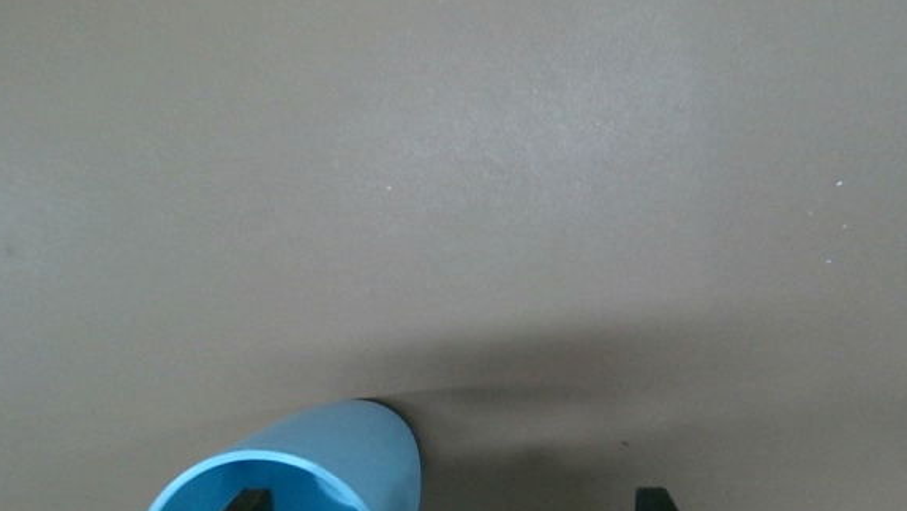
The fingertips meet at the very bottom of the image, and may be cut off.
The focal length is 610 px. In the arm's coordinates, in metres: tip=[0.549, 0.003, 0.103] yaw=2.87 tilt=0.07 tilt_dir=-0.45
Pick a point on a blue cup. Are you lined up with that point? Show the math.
Blue cup: pixel (337, 464)
Spot straight below the gripper: (488, 394)
Offset right in the image: about -0.036 m
Offset up in the image: about 0.006 m, after correcting for the viewing angle (in raw pixels, the point is below the landing spot)
Image right, in the arm's axes = (cos(yaw), sin(yaw)) = (cos(2.87), sin(2.87)) = (-0.963, 0.268)
Image up, in the arm's axes = (-sin(yaw), cos(yaw)) = (-0.268, -0.963)
Move = offset right * image right + offset up * image up = -0.036 * (-0.963, 0.268) + 0.006 * (-0.268, -0.963) = (0.033, -0.015) m
New position = tip + move = (0.549, 0.003) + (0.033, -0.015) = (0.582, -0.012) m
Length of the move = sqrt(0.033^2 + (-0.015)^2) = 0.036 m
Lined up (within 0.02 m)? 0.036 >= 0.02, so no
